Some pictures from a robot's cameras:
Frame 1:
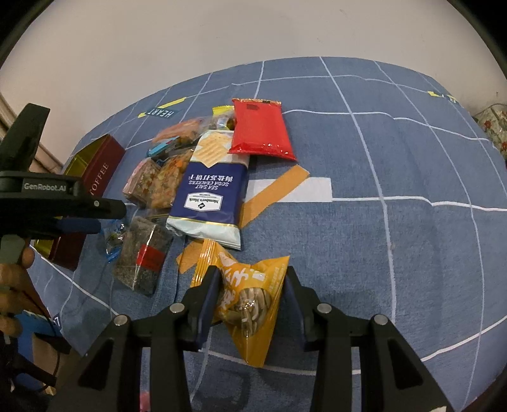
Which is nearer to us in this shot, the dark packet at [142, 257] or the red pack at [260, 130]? The dark packet.
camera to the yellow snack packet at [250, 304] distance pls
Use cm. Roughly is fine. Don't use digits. Ten centimetres.
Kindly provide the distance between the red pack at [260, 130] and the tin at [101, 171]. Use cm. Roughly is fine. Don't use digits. Twenty-six centimetres.
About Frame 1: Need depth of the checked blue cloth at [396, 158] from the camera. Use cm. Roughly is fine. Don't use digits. Fifteen centimetres.
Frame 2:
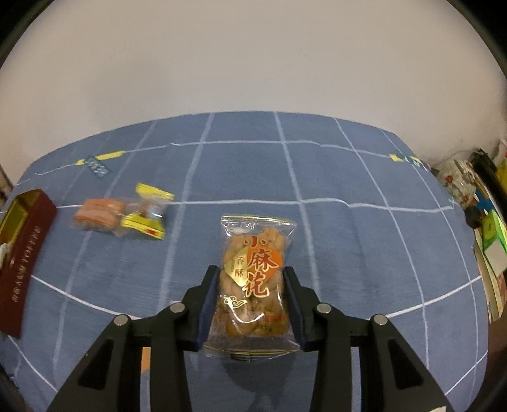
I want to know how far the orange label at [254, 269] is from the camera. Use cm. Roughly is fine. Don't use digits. Eleven centimetres.
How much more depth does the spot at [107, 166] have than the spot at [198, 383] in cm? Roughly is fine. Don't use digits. Sixteen centimetres.
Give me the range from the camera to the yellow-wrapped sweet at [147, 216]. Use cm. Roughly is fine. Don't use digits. Seventeen centimetres.
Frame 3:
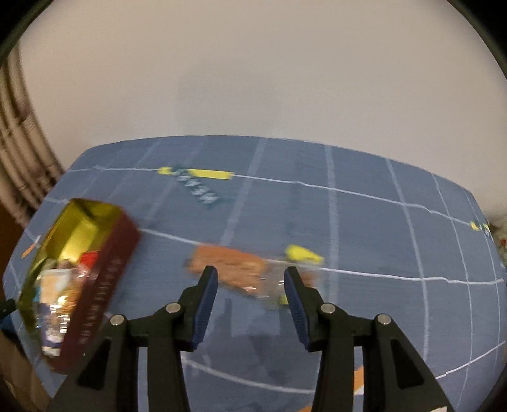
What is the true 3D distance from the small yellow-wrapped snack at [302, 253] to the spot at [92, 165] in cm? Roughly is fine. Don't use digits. Fifty-seven centimetres.
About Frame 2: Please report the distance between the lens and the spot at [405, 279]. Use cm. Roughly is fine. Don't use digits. Fourteen centimetres.
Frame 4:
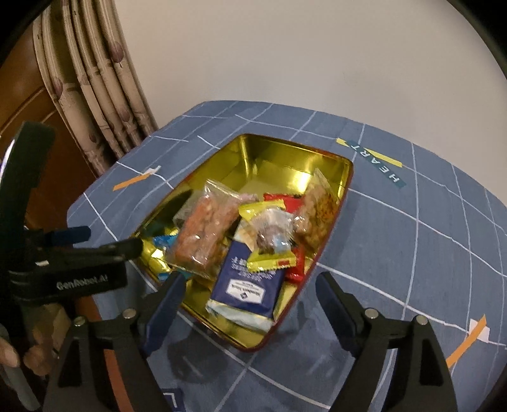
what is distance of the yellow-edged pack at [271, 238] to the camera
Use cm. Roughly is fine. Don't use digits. Fifteen centimetres.
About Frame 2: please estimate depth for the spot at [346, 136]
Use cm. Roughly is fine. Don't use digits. Thirty centimetres.
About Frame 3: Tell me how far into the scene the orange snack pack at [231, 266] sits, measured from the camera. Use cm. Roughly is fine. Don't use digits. Eighteen centimetres.
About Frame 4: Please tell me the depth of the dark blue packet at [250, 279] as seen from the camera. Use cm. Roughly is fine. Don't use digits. Sixteen centimetres.
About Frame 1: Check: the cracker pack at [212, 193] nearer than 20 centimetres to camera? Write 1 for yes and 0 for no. 1
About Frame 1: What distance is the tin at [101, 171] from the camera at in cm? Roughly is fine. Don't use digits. Twenty-four centimetres.
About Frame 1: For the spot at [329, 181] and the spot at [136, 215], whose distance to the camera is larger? The spot at [136, 215].
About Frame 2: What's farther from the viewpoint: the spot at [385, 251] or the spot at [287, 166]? The spot at [287, 166].
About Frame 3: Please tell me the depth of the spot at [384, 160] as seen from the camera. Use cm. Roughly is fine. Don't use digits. Thirty centimetres.
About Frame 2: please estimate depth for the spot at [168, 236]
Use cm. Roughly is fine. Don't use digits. Eighteen centimetres.
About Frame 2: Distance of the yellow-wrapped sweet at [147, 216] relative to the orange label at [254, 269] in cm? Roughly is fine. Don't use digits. Twelve centimetres.
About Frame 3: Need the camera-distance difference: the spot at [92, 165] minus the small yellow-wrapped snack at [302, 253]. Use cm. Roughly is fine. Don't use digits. Twenty-one centimetres.
